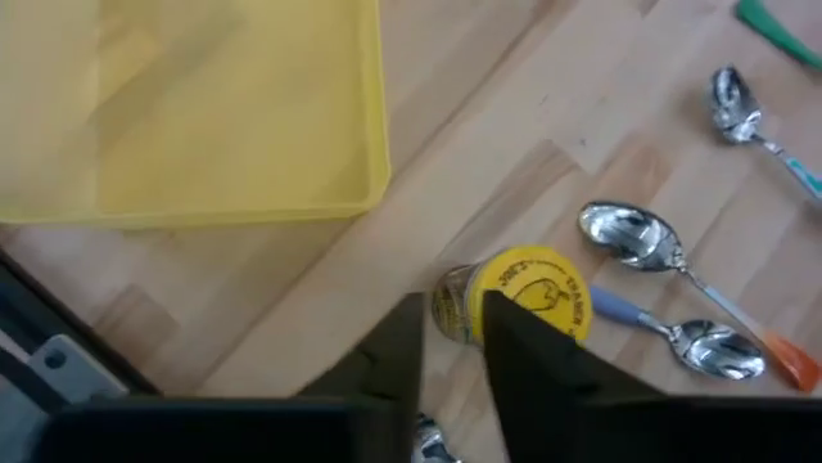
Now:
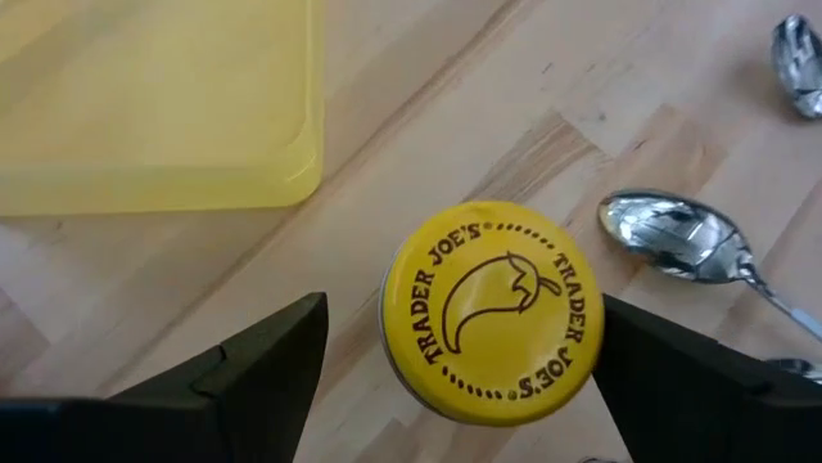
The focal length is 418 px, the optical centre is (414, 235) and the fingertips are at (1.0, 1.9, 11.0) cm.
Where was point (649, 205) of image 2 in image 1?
[613, 211]
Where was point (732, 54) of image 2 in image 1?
[682, 92]
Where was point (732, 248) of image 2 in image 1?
[669, 244]
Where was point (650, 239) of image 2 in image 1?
[613, 237]
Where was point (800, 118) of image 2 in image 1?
[727, 143]
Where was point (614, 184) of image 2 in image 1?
[590, 195]
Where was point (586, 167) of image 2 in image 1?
[570, 182]
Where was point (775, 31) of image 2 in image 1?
[711, 80]
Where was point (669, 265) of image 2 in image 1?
[626, 257]
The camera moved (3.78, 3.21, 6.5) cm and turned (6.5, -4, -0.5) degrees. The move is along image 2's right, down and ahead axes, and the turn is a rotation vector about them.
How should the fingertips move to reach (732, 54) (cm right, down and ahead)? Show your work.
Match in image 1: (682, 92)
Lens distortion: small
Corrected for the turn = (682, 92) rotated by (-6.5, 4, 0.5) degrees = (717, 140)
Shift in y = 140 - 54 = 86 px
Pixels from centre = 140 - 235 = -95 px
Depth = (focal length * move down - pixels from centre * move ahead) / shift = (418 * 3.21 - (-95) * 6.5) / 86 = (1341.78 - (-617.5)) / 86 = 1959.28 / 86 = 22.8 cm
Right of the camera: about 17.6 cm
Down from the camera: about -10.0 cm
Offset = (right, down, depth) - fingertips = (17.6, -10.0, 22.8) - (1.0, 1.9, 11.0) = (16.6, -11.9, 11.8) cm
Would closing now pinch that exact spot? no
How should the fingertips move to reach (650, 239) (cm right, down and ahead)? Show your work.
Match in image 1: (613, 237)
Lens distortion: small
Corrected for the turn = (613, 237) rotated by (-6.5, 4, 0.5) degrees = (652, 288)
Shift in y = 288 - 239 = 49 px
Pixels from centre = 288 - 235 = 53 px
Depth = (focal length * move down - pixels from centre * move ahead) / shift = (418 * 3.21 - 53 * 6.5) / 49 = (1341.78 - 344.5) / 49 = 997.28 / 49 = 20.4 cm
Right of the camera = (x - centre x) * depth / focal length = (650 - 414) * 20.4 / 418 = 11.5 cm
Down from the camera = (y - centre y) * depth / focal length = (239 - 235) * 20.4 / 418 = 0.2 cm
Offset = (right, down, depth) - fingertips = (11.5, 0.2, 20.4) - (1.0, 1.9, 11.0) = (10.5, -1.7, 9.4) cm
Would closing now pinch that exact spot? no
